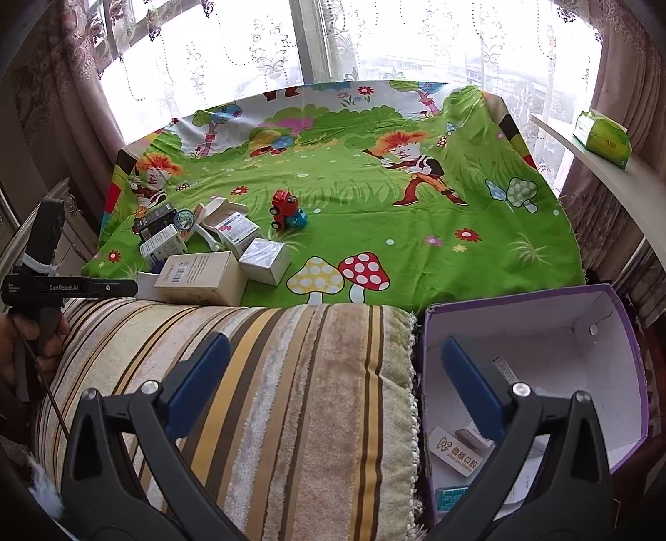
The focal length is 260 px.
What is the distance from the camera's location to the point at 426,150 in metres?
0.460

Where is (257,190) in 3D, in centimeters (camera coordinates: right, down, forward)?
(-14.7, -12.7, 44.6)

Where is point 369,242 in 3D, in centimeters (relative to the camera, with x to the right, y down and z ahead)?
(4.1, -2.1, 31.7)

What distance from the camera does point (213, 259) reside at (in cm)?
25.7

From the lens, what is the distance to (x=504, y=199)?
0.317m

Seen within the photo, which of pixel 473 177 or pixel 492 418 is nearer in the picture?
pixel 492 418

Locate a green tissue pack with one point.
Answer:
[600, 135]

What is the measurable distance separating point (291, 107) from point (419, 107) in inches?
12.98

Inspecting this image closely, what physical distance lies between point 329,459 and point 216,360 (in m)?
0.075

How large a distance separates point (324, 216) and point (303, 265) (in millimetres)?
92

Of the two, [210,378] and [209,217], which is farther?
[209,217]

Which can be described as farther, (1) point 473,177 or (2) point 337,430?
(1) point 473,177

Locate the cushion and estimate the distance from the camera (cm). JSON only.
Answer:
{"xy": [291, 396], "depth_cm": 12.8}

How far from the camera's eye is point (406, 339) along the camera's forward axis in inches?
7.87

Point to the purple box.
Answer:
(623, 333)

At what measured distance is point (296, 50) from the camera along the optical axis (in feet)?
1.787

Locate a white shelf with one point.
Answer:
(623, 183)

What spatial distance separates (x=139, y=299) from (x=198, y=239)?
15.3 cm

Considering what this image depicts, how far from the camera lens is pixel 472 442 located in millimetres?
209

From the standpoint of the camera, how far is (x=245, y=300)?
27.9cm

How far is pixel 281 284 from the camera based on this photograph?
289 millimetres
